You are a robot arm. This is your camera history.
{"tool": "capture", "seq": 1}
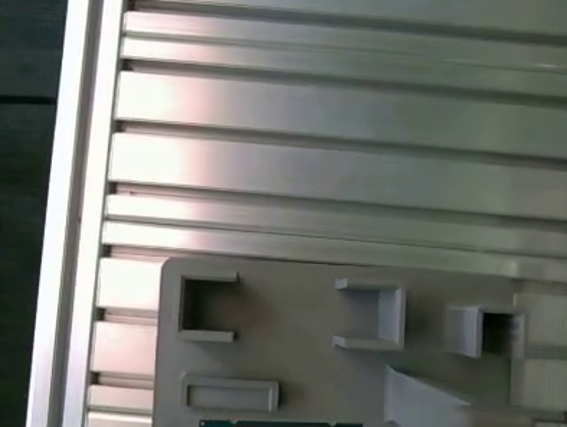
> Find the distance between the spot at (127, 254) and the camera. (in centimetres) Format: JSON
{"value_cm": 35.7}
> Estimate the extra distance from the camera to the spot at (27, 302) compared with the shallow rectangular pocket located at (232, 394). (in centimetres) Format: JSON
{"value_cm": 84.5}
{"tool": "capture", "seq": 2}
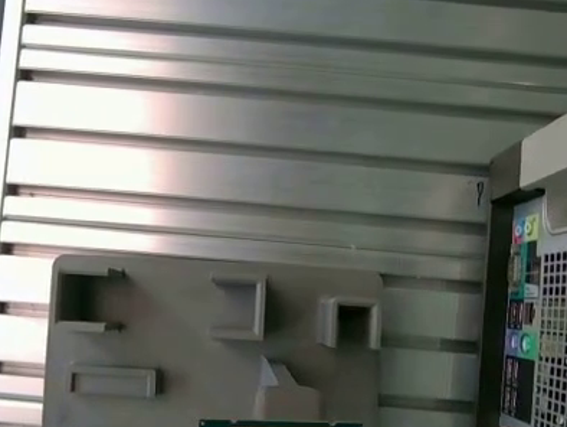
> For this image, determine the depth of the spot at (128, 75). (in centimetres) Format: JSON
{"value_cm": 39.8}
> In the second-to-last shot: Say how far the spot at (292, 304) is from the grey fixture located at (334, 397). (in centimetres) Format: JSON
{"value_cm": 6.2}
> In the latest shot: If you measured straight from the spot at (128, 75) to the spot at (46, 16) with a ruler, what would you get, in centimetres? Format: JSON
{"value_cm": 7.3}
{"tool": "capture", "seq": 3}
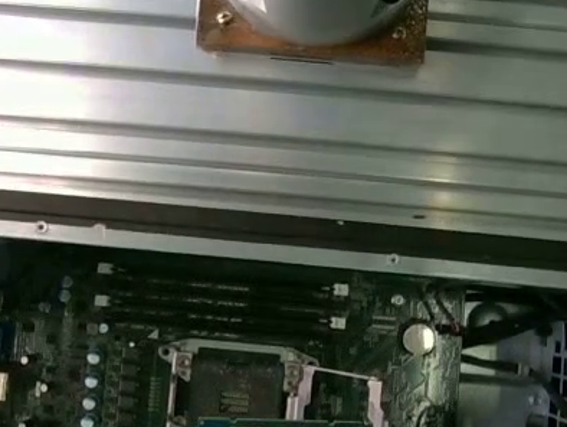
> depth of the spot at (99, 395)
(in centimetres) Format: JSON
{"value_cm": 34.9}
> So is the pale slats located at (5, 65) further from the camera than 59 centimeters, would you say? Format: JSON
{"value": false}
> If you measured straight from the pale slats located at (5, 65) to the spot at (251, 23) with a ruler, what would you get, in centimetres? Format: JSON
{"value_cm": 17.6}
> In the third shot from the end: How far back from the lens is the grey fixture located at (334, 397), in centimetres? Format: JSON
{"value_cm": 34.2}
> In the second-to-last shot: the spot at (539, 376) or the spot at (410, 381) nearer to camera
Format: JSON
{"value": "spot at (539, 376)"}
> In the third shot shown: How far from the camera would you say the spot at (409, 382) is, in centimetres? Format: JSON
{"value_cm": 36.4}
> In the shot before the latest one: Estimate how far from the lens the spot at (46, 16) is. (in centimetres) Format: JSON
{"value_cm": 40.3}
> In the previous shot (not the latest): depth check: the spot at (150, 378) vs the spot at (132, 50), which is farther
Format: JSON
{"value": "spot at (132, 50)"}
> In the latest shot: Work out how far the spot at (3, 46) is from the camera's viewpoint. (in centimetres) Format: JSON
{"value_cm": 40.4}
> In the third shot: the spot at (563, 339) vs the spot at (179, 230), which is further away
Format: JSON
{"value": "spot at (563, 339)"}
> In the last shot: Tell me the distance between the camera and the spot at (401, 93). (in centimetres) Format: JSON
{"value_cm": 41.7}
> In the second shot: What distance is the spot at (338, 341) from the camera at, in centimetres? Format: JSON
{"value_cm": 36.5}
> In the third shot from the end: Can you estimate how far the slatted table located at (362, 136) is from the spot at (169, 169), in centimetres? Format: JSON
{"value_cm": 12.4}
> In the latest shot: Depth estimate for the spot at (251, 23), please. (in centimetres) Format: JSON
{"value_cm": 40.5}
